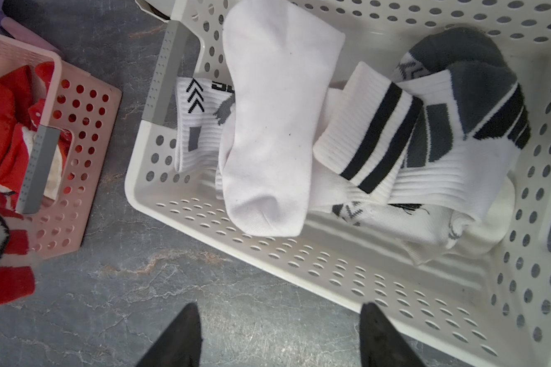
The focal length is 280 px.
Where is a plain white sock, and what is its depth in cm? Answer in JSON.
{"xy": [282, 46], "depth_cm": 20.5}
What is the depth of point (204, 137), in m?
0.26
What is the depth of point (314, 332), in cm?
25.1
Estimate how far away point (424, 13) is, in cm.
21.1
